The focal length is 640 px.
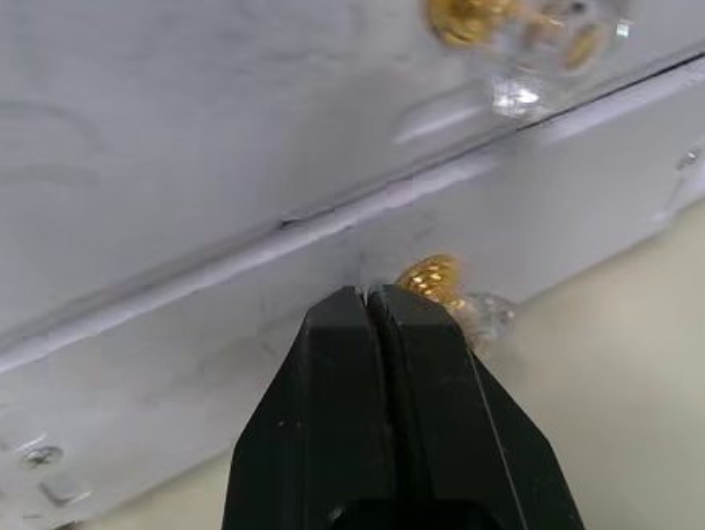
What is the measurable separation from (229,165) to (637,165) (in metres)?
0.081

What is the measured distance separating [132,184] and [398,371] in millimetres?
36

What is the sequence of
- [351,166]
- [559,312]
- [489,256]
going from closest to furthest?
[351,166] < [489,256] < [559,312]

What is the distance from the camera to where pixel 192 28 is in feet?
0.205

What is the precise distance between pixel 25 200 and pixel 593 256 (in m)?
0.114

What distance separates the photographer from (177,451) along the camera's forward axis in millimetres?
110

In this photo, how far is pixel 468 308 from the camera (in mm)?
118

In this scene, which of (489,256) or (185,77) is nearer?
(185,77)

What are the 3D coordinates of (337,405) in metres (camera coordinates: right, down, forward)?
(-0.002, 0.014, 0.064)

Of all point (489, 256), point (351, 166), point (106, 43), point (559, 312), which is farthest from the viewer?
point (559, 312)

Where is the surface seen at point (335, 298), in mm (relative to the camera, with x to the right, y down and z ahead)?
(-2, 4, 87)

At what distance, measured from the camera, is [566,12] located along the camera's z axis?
0.079 m

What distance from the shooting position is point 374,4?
69 millimetres

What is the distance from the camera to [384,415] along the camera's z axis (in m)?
0.065

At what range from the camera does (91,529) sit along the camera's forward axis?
11.8cm

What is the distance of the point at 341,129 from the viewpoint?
0.261 ft

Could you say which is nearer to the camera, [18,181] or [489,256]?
[18,181]

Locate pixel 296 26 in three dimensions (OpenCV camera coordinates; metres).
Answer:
(-0.006, -0.025, 0.067)

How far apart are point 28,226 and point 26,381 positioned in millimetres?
25

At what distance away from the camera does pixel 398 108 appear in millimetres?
81

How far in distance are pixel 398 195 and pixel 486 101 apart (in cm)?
1.7

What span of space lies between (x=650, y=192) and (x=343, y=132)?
3.15 inches
